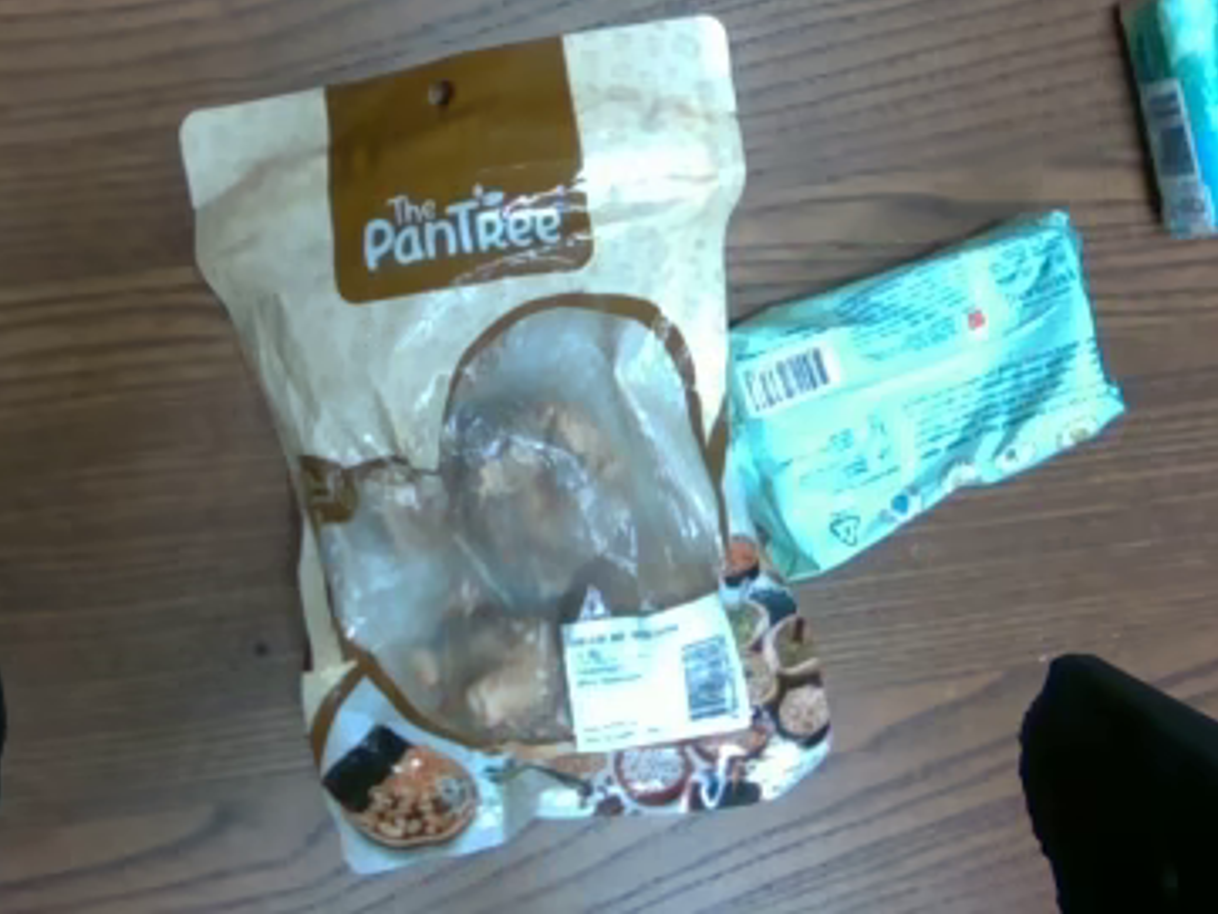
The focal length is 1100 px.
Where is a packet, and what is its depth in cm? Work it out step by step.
Position in the image: (919, 376)
Endpoints: (735, 461), (1091, 334)
Apparent span = sqrt((1091 - 735)**2 + (461 - 334)**2) = 378 px
Real span ~ 10.7 cm
Distance from the camera = focal length * real span / apparent span = 1100 * 10.7 / 378 = 31.1 cm
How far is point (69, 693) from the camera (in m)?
0.323
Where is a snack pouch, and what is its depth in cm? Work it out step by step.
Position in the image: (460, 210)
Endpoints: (444, 57), (584, 814)
Apparent span = sqrt((584 - 444)**2 + (814 - 57)**2) = 770 px
Real span ~ 21.5 cm
Distance from the camera = focal length * real span / apparent span = 1100 * 21.5 / 770 = 30.7 cm
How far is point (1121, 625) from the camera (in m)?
0.359
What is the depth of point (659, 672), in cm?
30.0
